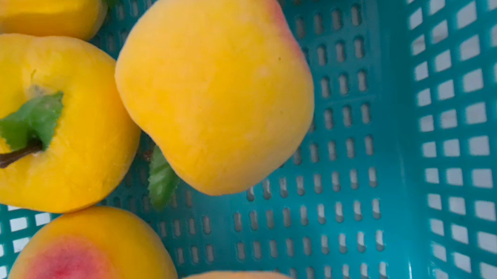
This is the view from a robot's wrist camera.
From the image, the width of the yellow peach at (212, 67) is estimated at 6cm.
